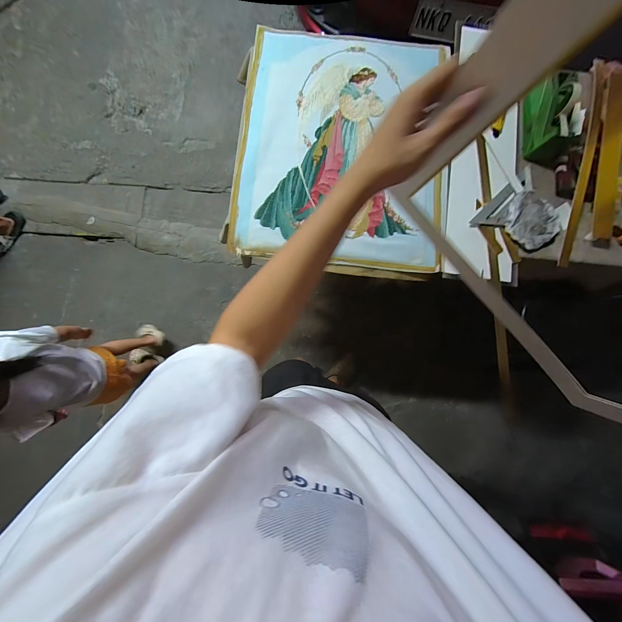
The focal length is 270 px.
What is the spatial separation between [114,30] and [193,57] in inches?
19.98

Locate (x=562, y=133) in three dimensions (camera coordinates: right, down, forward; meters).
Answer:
(0.644, -0.455, 0.697)

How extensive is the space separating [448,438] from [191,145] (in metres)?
2.13

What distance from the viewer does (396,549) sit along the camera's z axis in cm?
20.1

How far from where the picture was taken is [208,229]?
4.713 ft

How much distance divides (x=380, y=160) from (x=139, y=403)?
0.31 metres

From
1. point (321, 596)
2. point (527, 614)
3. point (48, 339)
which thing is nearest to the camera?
point (321, 596)

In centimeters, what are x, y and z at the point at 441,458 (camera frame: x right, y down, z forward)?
(67.7, 76.6, 141.2)

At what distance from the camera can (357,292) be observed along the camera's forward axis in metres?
1.51

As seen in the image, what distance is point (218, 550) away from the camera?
5.98 inches

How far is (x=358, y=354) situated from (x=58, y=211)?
1808 mm

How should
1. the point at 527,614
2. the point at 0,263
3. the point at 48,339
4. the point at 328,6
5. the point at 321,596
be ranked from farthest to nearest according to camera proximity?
1. the point at 0,263
2. the point at 328,6
3. the point at 48,339
4. the point at 527,614
5. the point at 321,596

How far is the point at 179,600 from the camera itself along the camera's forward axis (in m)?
0.13

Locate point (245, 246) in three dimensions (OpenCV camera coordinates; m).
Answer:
(-0.174, -0.170, 0.719)

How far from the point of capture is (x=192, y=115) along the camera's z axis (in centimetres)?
156.3

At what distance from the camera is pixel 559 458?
1.58 metres

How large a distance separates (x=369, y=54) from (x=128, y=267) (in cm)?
142.4

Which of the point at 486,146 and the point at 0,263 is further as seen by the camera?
the point at 0,263

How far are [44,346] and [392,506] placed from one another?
0.93 m

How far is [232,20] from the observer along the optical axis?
1707 mm

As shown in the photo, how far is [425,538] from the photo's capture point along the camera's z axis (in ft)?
0.84

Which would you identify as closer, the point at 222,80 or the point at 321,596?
the point at 321,596

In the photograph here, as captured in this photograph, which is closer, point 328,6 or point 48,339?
point 48,339
